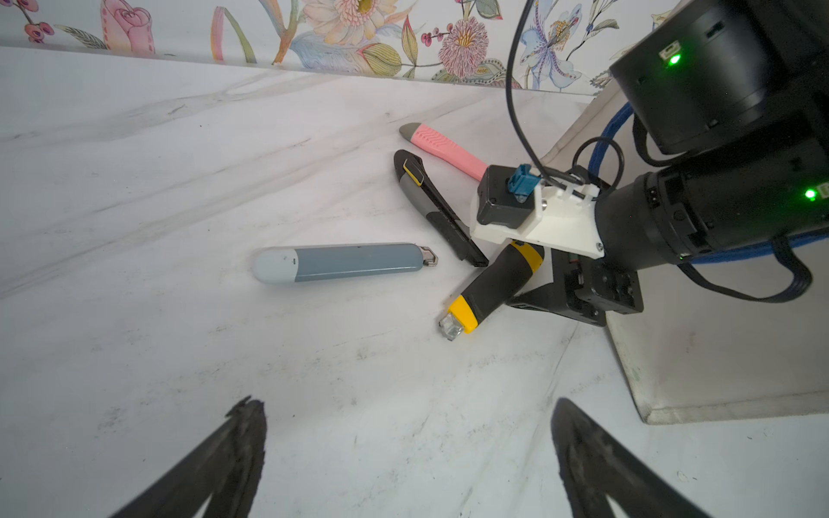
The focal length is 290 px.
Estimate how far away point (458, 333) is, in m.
0.259
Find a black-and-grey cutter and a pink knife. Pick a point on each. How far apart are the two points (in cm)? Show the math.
Black-and-grey cutter: pixel (424, 197), depth: about 31.1 cm
Pink knife: pixel (416, 132), depth: about 36.6 cm
Offset in the image plane: about 8.7 cm
Depth offset = 36.6 - 31.1 = 5.5 cm
Straight-line distance = sqrt(offset in the image plane^2 + depth offset^2) = sqrt(8.7^2 + 5.5^2) = 10.3 cm
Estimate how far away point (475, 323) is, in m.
0.249
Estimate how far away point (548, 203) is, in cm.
18.9
